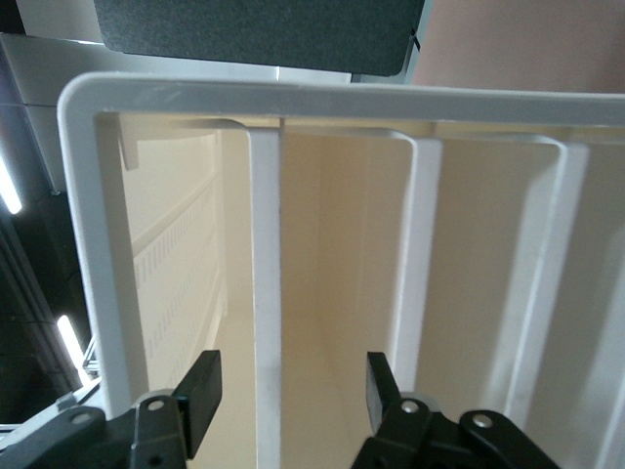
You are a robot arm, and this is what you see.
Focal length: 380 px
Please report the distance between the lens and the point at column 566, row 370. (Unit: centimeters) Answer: 21.9
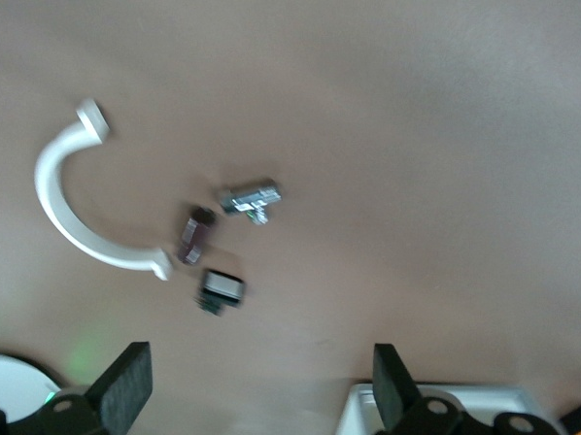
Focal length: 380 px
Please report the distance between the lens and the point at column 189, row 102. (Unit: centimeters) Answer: 33.7
